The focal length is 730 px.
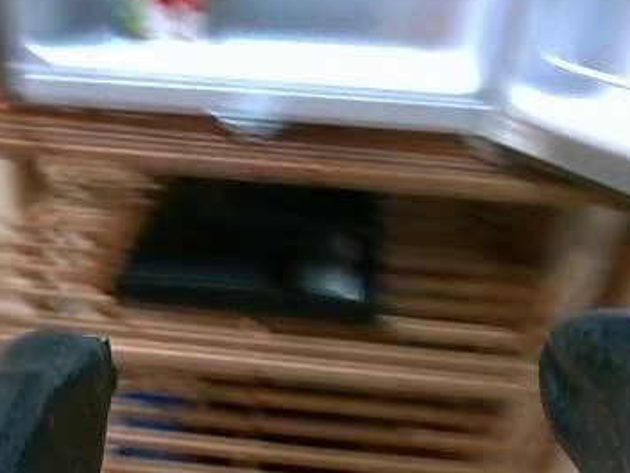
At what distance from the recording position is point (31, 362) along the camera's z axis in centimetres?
7.8

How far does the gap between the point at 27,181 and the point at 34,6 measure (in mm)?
312

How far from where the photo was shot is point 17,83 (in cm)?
56.3

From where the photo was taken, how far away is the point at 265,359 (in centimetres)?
64.1

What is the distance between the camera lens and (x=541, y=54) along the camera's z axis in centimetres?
42.2

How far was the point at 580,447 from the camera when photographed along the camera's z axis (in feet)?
0.308

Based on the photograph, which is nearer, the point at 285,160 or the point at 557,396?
the point at 557,396

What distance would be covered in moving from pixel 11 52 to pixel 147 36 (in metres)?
0.113

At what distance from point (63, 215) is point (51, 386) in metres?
0.785

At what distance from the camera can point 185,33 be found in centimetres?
61.3

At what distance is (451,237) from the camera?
822 mm

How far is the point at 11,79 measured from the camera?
56.0 cm

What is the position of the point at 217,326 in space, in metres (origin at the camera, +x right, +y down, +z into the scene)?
(-0.093, 0.086, 0.673)

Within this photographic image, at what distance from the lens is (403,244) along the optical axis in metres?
0.814

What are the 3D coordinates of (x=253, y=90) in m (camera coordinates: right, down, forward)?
(-0.049, -0.112, 0.564)

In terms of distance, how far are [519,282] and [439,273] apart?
8.5 centimetres

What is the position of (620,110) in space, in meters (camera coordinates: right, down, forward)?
(0.169, -0.070, 0.414)

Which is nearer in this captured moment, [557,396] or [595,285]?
[557,396]

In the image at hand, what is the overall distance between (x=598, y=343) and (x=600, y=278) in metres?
0.559

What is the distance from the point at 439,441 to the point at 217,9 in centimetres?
50.0
